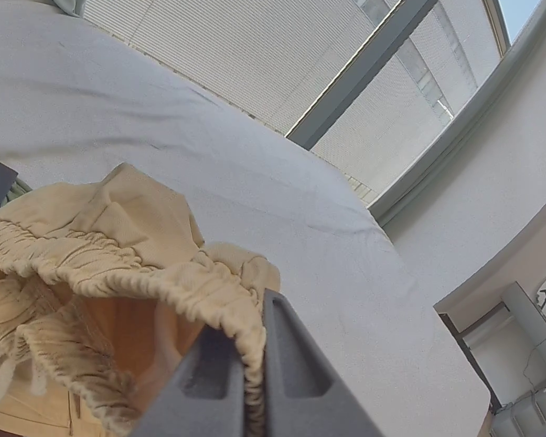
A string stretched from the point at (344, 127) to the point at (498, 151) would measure 4.0 feet.
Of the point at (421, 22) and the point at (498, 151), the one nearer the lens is the point at (421, 22).
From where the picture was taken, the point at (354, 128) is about 5.2 feet away.
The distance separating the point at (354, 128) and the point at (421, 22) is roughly 2.5 feet.
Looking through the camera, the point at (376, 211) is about 6.8 feet away.
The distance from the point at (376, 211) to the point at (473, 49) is 4.6 feet.
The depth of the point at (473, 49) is 4.7 feet.
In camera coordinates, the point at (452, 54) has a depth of 4.6 feet.
